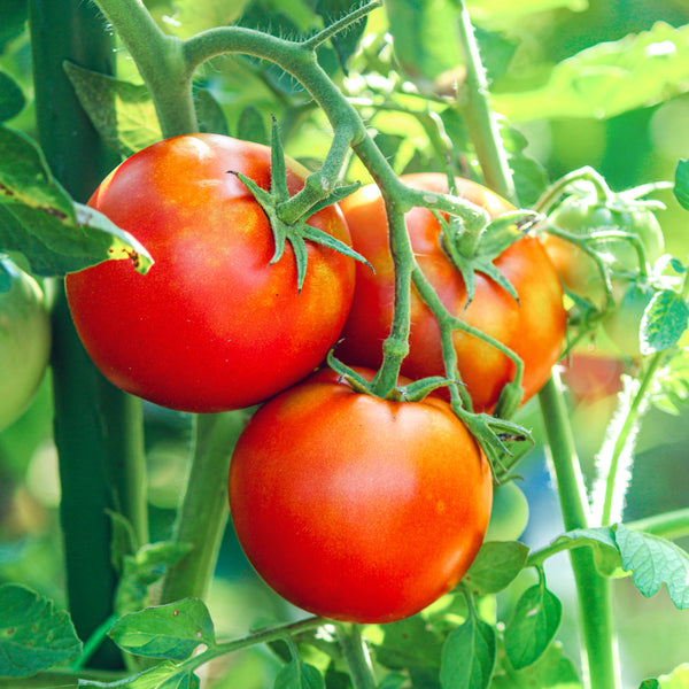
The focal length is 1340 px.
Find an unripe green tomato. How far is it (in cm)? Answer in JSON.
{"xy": [628, 318], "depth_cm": 40.8}
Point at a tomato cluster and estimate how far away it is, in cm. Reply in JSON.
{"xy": [266, 334], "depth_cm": 34.5}
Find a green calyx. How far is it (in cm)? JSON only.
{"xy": [294, 225], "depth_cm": 34.5}
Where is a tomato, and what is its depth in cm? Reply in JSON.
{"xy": [207, 281], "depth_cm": 33.7}
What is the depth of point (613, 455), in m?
0.424
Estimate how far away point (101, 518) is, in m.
0.439
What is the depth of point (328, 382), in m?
0.369
